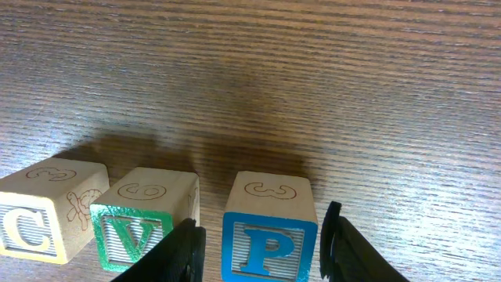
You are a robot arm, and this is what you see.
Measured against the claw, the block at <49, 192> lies left.
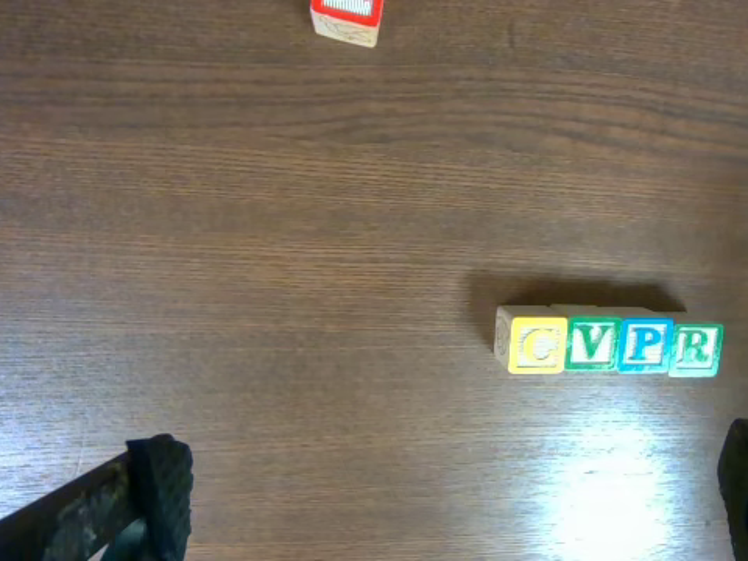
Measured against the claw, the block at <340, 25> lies left.
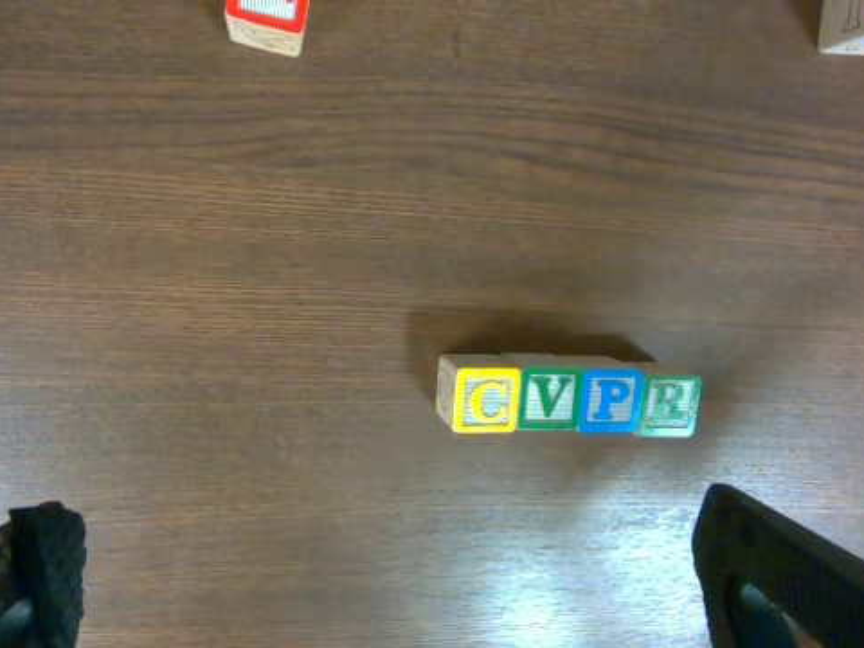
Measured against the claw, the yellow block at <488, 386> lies right.
